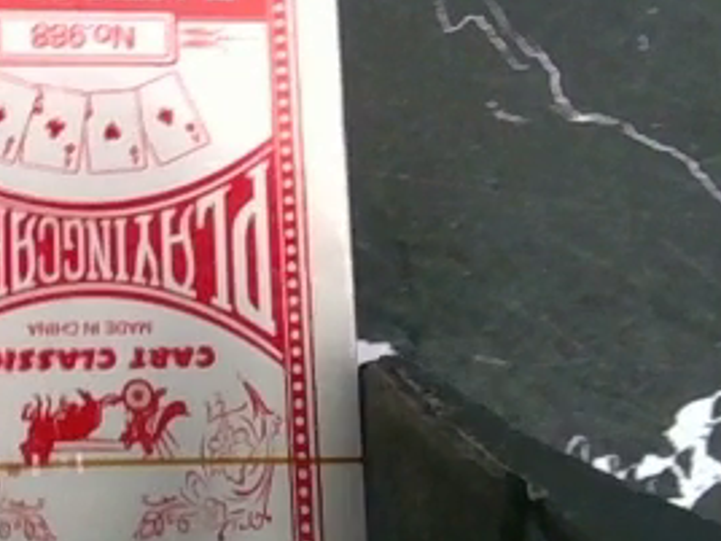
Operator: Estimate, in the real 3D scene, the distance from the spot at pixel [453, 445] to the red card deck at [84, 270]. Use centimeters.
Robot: Roughly 5.0 centimeters
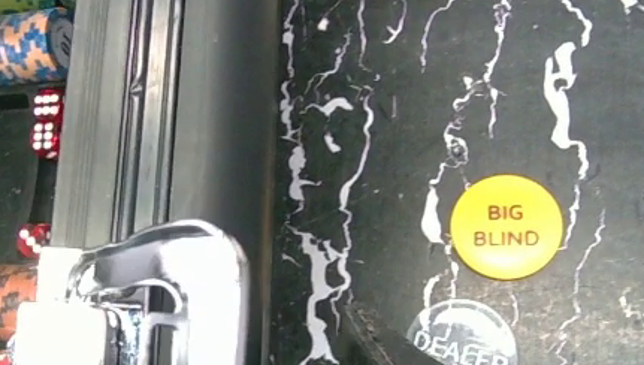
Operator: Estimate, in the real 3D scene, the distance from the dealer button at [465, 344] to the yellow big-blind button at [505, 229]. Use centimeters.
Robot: Roughly 5.6 centimeters
